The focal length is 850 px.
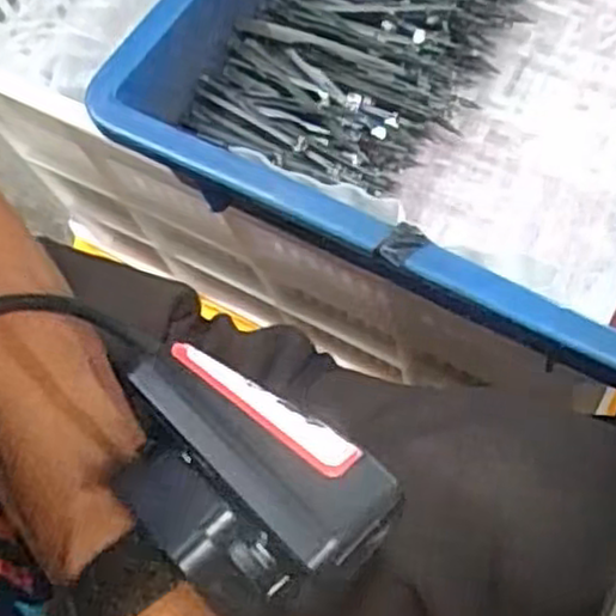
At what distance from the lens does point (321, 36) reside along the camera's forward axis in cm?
42.2

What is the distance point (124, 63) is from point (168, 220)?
7.50 inches

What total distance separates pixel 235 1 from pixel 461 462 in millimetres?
257

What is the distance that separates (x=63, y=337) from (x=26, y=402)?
24mm

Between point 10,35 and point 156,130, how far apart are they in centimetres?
27.3

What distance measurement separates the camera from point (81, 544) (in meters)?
0.215

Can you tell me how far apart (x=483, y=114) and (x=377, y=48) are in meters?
0.070

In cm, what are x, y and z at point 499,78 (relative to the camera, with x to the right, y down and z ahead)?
(10.1, -12.2, 43.4)

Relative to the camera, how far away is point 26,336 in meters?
0.258

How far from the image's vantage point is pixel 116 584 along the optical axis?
20.3 centimetres

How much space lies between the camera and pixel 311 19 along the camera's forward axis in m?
0.432

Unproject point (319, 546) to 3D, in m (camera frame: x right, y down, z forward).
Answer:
(0.004, 0.051, 0.190)

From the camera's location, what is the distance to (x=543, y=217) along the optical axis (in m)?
0.405

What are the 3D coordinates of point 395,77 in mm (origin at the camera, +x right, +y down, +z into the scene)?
(43, -112, 406)

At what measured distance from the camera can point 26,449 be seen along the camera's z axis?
238 millimetres

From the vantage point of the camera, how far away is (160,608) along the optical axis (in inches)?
7.78

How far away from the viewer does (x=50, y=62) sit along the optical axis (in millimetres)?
581
